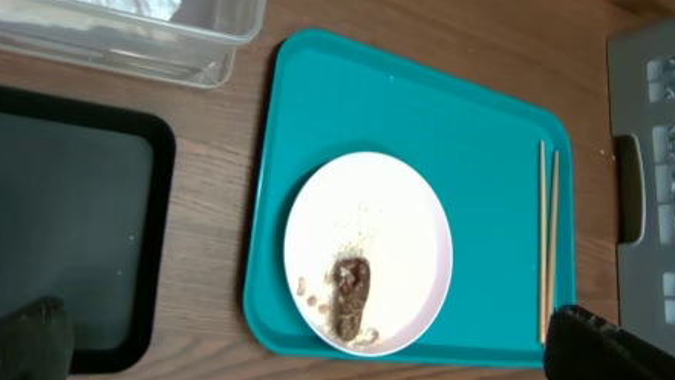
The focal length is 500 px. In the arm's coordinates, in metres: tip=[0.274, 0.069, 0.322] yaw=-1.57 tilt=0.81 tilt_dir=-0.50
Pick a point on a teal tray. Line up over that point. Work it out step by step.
Teal tray: pixel (358, 100)
Where the gripper would land: (117, 277)
Error right in the picture ≈ 0.218 m
Error up in the picture ≈ 0.177 m
Picture right, in the arm's axes = (cos(yaw), sin(yaw)) = (cos(-1.57), sin(-1.57)) = (0.001, -1.000)
Picture up, in the arm's axes = (-sin(yaw), cos(yaw)) = (1.000, 0.001)
Move = error right × picture right + error up × picture up = 0.218 × (0.001, -1.000) + 0.177 × (1.000, 0.001) = (0.177, -0.218) m
New position = tip + move = (0.274, 0.069) + (0.177, -0.218) = (0.451, -0.149) m
Distance to move = √(0.177² + (-0.218)²) = 0.281 m
Lined up before moving (within 0.02 m)? 0.281 ≥ 0.02, so no
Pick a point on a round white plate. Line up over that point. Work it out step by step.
Round white plate: pixel (368, 212)
Where the gripper would land: (117, 277)
Error right in the picture ≈ 0.222 m
Error up in the picture ≈ 0.062 m
Picture right, in the arm's axes = (cos(yaw), sin(yaw)) = (cos(-1.57), sin(-1.57)) = (0.001, -1.000)
Picture up, in the arm's axes = (-sin(yaw), cos(yaw)) = (1.000, 0.001)
Move = error right × picture right + error up × picture up = 0.222 × (0.001, -1.000) + 0.062 × (1.000, 0.001) = (0.062, -0.222) m
New position = tip + move = (0.274, 0.069) + (0.062, -0.222) = (0.336, -0.153) m
Distance to move = √(0.062² + (-0.222)²) = 0.230 m
Lined up before moving (within 0.02 m)? 0.230 ≥ 0.02, so no
